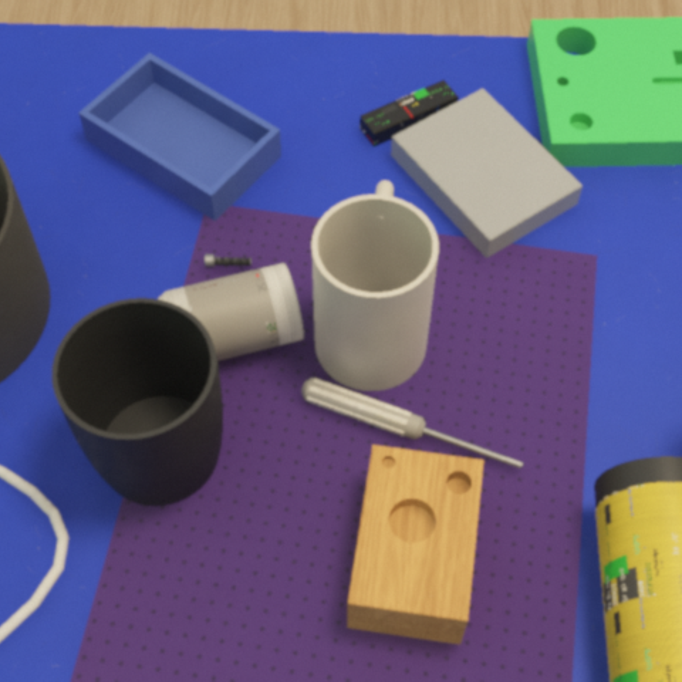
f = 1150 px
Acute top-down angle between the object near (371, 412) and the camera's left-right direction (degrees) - 22°
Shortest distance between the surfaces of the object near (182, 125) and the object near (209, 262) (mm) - 31mm
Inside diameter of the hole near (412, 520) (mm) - 25mm
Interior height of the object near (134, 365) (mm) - 95mm
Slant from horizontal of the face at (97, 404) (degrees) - 84°
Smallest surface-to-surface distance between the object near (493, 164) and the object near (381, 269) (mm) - 56mm
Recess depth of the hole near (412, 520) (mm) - 10mm
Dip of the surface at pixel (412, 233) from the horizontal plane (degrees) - 90°
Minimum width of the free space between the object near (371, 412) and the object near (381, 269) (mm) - 7mm
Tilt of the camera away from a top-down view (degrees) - 31°
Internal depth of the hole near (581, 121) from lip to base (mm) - 10mm
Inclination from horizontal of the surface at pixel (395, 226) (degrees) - 90°
